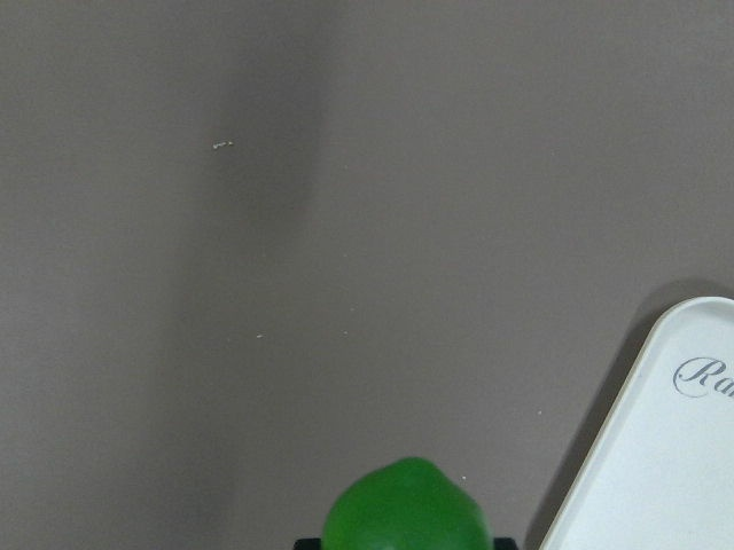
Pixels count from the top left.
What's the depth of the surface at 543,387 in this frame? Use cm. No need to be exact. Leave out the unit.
33
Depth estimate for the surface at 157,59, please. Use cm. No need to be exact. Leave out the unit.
31
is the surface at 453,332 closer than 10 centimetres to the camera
no
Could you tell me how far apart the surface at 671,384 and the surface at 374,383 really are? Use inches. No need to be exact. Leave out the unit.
7
